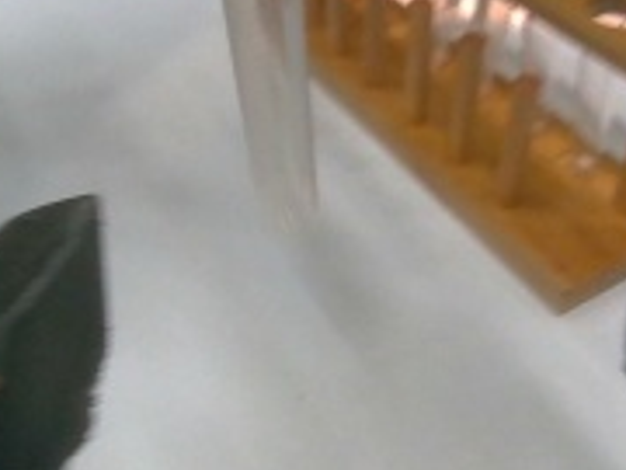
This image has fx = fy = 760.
For this image, determine the depth of the spot at <523, 419>.
9.7 inches, roughly.
For this image, determine the depth of the spot at <398, 273>.
11.4 inches, roughly.
For this image, determine the depth of the spot at <613, 22>.
9.9 inches, roughly.
